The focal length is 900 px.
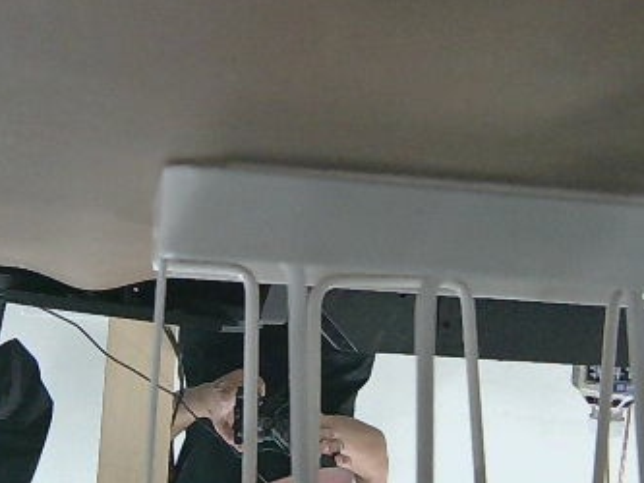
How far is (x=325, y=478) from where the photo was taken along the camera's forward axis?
255 mm

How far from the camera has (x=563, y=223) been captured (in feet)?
0.476

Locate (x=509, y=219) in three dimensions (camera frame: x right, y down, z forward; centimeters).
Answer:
(3.0, -0.4, 14.3)

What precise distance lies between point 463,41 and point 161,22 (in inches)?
0.95

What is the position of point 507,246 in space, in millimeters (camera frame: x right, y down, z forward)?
(29, 1, 143)

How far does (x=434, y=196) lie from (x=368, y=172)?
0.011m

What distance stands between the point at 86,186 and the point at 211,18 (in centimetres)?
11.1

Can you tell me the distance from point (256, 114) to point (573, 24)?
0.146 ft

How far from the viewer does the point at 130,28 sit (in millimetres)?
74

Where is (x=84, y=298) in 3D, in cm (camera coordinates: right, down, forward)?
(-17.6, 4.2, 65.9)

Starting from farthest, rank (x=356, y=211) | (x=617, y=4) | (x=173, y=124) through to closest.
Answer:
(x=356, y=211), (x=173, y=124), (x=617, y=4)

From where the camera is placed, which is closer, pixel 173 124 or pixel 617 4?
pixel 617 4

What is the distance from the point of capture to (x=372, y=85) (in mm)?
88

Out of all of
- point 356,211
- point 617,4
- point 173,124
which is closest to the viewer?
point 617,4

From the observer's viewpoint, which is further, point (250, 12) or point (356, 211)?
point (356, 211)

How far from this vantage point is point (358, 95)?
92 mm

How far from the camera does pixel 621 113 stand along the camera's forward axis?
0.093m

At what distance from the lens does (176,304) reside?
0.688 m

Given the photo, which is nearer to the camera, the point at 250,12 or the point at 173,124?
the point at 250,12

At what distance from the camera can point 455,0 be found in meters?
0.063

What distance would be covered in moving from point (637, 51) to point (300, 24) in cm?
2.7

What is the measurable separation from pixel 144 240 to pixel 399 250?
0.613 ft

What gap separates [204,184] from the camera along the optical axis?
0.135 m
